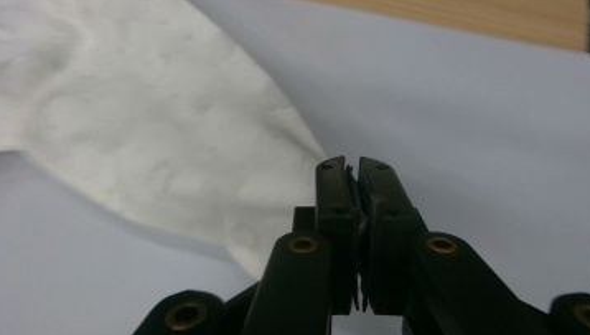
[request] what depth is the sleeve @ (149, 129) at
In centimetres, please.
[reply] It's roughly 18.2 centimeters from the lens.
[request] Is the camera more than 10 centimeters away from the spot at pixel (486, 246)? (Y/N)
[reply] Y.
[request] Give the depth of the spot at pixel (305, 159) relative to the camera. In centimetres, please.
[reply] It's about 16.9 centimeters away.
